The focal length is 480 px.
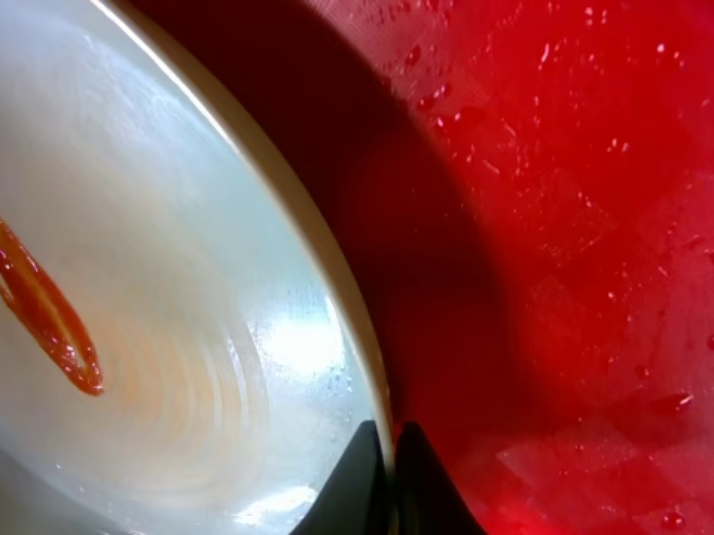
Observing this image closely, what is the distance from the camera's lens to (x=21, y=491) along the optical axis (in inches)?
6.28

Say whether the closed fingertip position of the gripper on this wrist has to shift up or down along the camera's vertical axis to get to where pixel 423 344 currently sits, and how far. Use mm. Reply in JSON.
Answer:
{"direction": "up", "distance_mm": 20}

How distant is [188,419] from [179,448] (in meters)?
0.013

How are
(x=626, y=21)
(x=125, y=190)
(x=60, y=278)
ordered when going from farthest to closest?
(x=60, y=278) → (x=125, y=190) → (x=626, y=21)

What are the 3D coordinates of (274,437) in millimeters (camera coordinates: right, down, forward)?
(-20, 41, 118)

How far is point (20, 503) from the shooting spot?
15.7 centimetres

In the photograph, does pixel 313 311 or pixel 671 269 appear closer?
pixel 671 269

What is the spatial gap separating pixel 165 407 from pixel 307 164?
0.085 m

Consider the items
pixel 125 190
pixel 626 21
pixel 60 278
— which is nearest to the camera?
pixel 626 21

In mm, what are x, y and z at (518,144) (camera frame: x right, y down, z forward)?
(22, -17, 66)

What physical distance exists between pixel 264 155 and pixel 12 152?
0.067 meters

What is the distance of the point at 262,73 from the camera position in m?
0.077

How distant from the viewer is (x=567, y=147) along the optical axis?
0.063 meters

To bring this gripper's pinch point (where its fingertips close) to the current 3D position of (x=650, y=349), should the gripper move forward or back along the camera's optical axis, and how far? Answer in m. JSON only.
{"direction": "back", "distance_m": 0.023}

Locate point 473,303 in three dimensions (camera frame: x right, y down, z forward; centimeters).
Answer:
(2.0, 0.6, 8.1)

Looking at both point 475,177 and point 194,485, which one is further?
point 194,485

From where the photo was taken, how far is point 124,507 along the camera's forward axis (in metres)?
0.156

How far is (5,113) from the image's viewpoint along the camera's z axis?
10.5cm

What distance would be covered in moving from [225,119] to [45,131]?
4.9cm

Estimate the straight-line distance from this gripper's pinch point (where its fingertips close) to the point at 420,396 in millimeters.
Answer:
11

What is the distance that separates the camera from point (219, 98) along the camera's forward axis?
3.12 inches

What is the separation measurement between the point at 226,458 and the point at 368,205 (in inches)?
3.42

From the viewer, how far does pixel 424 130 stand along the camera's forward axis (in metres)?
0.070

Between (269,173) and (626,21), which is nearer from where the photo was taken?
(626,21)

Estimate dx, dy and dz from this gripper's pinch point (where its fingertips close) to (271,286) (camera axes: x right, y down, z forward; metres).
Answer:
(-0.023, -0.031, 0.003)

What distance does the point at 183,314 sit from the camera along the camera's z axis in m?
0.113
